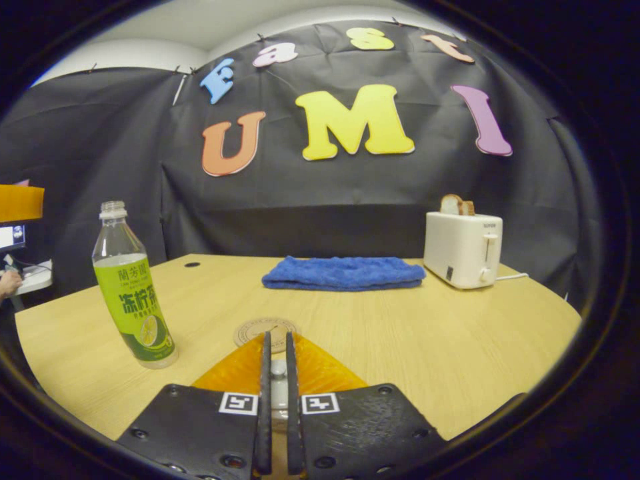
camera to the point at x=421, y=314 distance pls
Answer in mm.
About 290 mm.
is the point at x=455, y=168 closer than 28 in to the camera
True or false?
true
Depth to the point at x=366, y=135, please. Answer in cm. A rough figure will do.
58 cm.
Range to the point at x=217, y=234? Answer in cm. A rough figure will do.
77 cm or so.
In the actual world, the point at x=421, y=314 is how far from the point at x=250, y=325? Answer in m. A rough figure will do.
My estimate is 0.26 m.
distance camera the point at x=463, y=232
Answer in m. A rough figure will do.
About 0.34 m.
